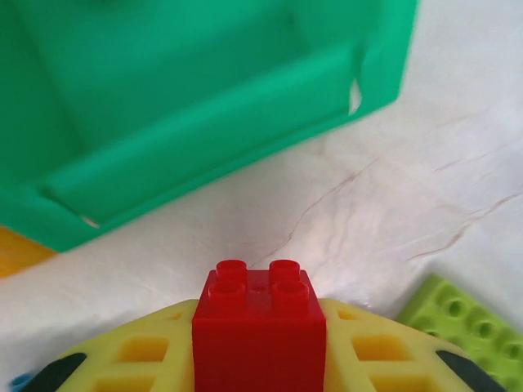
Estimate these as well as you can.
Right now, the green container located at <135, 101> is 4in from the gripper tips.
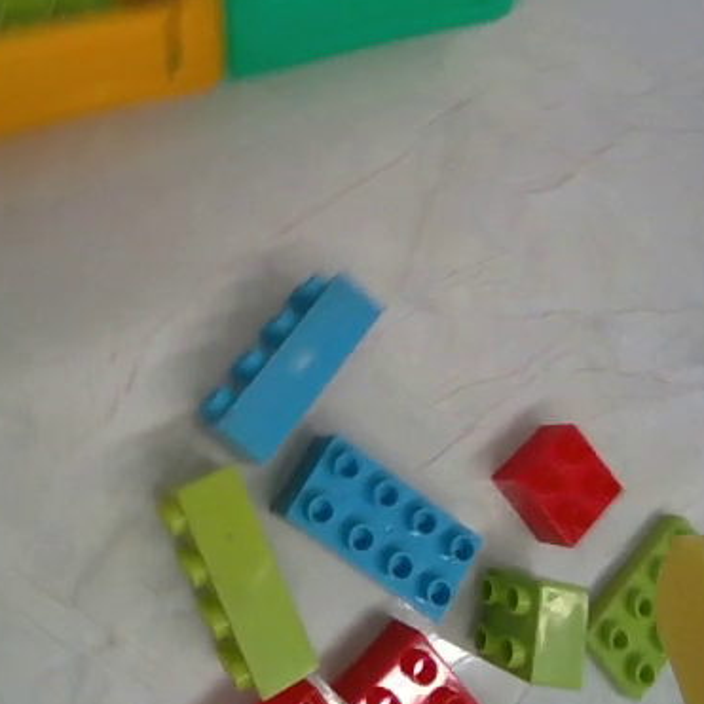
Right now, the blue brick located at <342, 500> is 6in from the gripper tips.
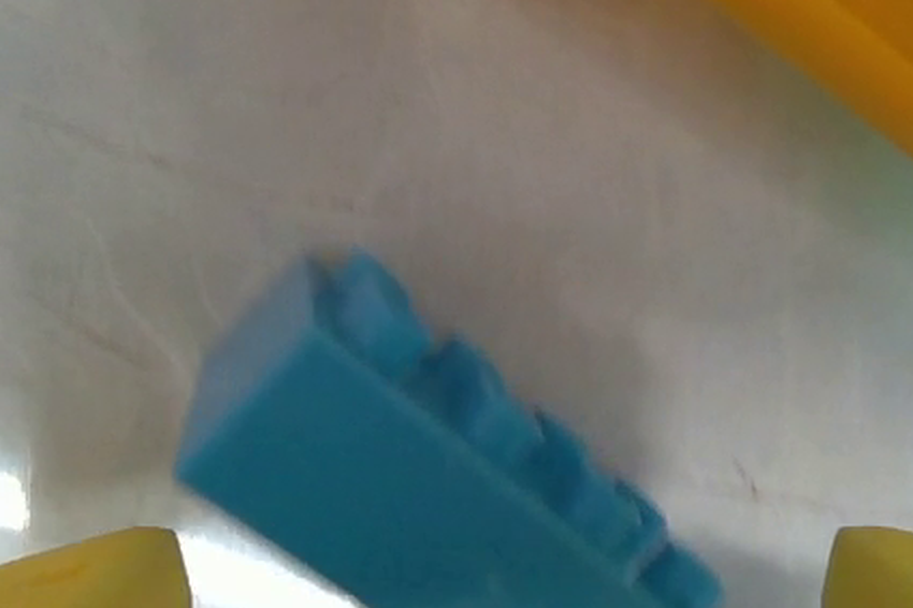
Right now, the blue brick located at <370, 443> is 1in from the gripper tips.
